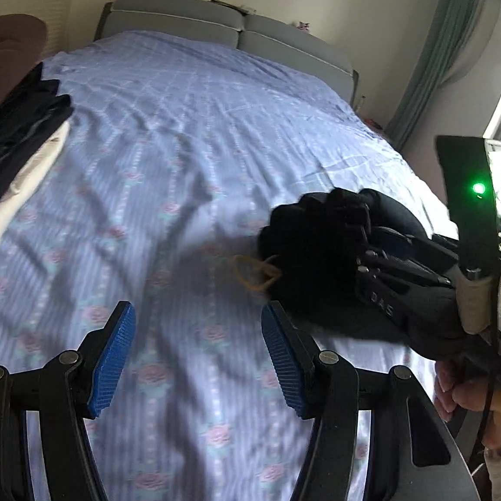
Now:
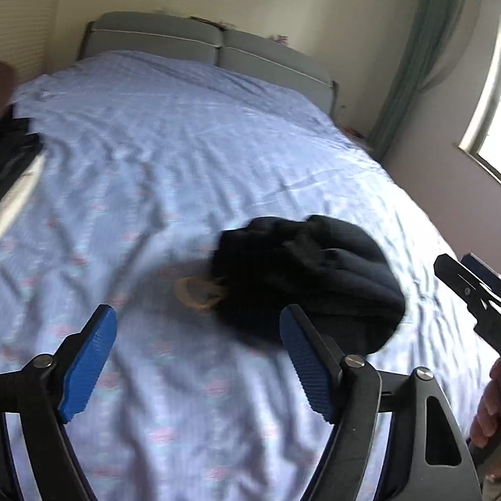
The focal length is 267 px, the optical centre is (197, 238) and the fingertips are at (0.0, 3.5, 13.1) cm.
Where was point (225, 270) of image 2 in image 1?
[277, 248]
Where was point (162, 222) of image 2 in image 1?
[206, 194]
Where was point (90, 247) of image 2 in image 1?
[125, 218]
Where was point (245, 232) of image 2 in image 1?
[298, 207]
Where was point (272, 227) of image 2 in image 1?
[328, 201]
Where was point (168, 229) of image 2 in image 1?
[213, 201]
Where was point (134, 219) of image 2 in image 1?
[174, 190]
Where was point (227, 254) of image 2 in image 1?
[279, 230]
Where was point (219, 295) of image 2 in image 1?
[272, 275]
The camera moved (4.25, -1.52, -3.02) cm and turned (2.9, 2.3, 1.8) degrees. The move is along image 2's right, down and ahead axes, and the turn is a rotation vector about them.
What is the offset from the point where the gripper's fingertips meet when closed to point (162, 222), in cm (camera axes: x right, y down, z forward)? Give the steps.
Match in image 1: (206, 194)
Lens distortion: small
With the camera's turn undone = (206, 194) rotated by (-2.9, -2.3, -1.8) degrees = (194, 208)
Disparity in x = 194 − 162 = 32 px
Pixels from centre = 194 − 197 = -3 px
Depth = (focal length × move right − pixels from centre × move ahead) / disparity = (267 × 4.25 − (-3) × (-3.02)) / 32 = (1134.75 − 9.06) / 32 = 1125.69 / 32 = 35.2 cm
Right of the camera = (x − centre x) × depth / focal length = (162 − 197) × 35.2 / 267 = -4.6 cm
Down from the camera = (y − centre y) × depth / focal length = (222 − 238) × 35.2 / 267 = -2.1 cm
Offset = (right, down, depth) − fingertips = (-4.6, -2.1, 35.2) − (0.0, 3.5, 13.1) = (-4.6, -5.6, 22.1) cm
Is that point where the fingertips would close? no
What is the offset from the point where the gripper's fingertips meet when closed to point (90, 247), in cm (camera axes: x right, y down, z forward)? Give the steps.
Match in image 1: (125, 218)
Lens distortion: too large to triangulate
Depth ≈ 29.8 cm
Right of the camera ≈ -12.7 cm
Down from the camera ≈ 1.1 cm
Offset = (right, down, depth) − fingertips = (-12.7, 1.1, 29.8) − (0.0, 3.5, 13.1) = (-12.7, -2.4, 16.7) cm
Is that point where the fingertips would close? no
